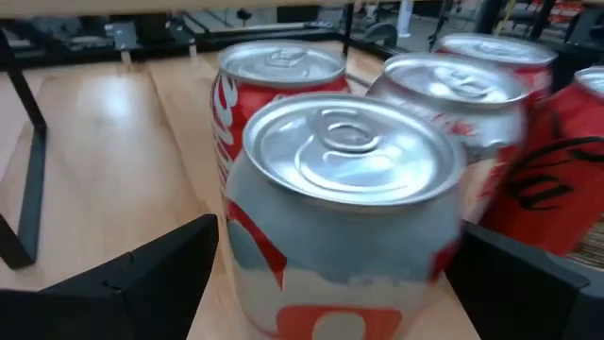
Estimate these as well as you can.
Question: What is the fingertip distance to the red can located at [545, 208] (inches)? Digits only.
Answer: 3.9

